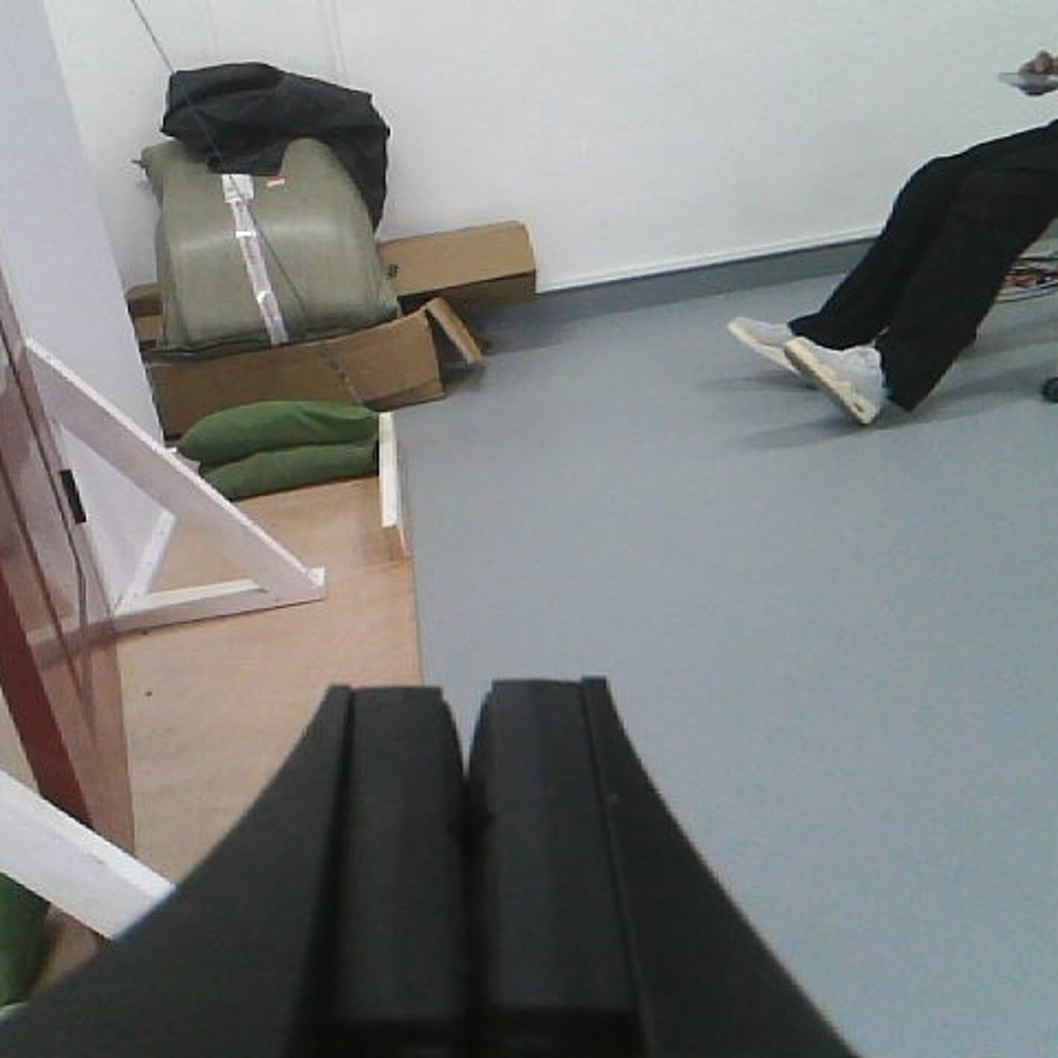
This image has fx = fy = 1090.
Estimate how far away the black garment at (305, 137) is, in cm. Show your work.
Real size ≈ 61.6 cm
Opposite edges: (168, 91), (387, 165)
Size in pixels = sqrt((387 - 168)^2 + (165 - 91)^2) = 231 px
Distance from the camera = focal length * real size / size in pixels = 1090 * 61.6 / 231 = 290.7 cm
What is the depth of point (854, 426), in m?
2.446
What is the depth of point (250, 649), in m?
1.929
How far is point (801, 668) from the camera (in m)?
1.662
